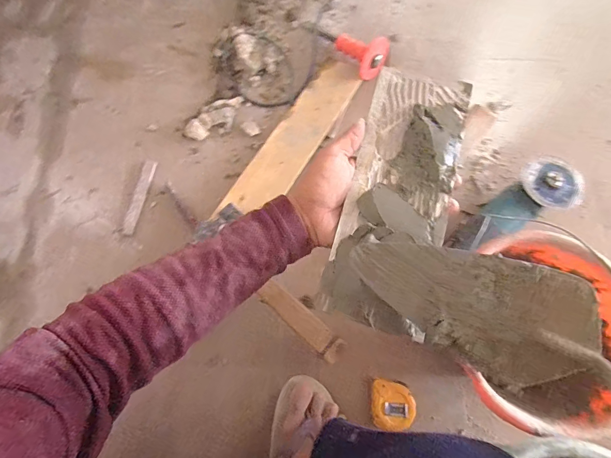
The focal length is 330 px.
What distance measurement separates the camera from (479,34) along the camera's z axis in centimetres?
73.2

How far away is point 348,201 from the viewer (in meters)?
0.31

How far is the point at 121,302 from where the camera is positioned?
0.824 ft

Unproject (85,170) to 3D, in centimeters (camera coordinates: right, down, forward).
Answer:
(-40.2, -10.7, 60.7)

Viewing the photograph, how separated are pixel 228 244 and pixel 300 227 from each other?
0.216 feet

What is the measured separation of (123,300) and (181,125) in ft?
1.57

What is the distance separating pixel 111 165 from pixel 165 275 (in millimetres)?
457

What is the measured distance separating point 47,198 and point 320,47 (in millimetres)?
592

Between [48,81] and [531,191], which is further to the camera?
[48,81]

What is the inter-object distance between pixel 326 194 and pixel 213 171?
38.1 cm

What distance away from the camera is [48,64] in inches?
26.16

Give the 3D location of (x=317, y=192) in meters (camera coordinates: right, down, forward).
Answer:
(0.011, -0.033, 0.302)

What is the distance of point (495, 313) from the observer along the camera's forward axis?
0.768 feet

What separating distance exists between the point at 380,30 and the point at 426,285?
2.329 ft

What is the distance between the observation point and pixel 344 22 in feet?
2.40

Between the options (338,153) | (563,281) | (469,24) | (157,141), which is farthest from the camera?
(469,24)

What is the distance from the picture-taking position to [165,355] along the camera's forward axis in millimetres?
272

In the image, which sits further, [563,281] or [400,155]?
[400,155]

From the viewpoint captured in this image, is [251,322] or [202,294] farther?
[251,322]

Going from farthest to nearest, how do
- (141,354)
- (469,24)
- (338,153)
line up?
(469,24) → (338,153) → (141,354)

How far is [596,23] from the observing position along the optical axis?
28.73 inches

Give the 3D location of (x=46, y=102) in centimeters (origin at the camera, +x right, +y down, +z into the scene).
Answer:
(-49.7, -24.3, 63.8)

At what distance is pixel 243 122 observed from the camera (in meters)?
0.64
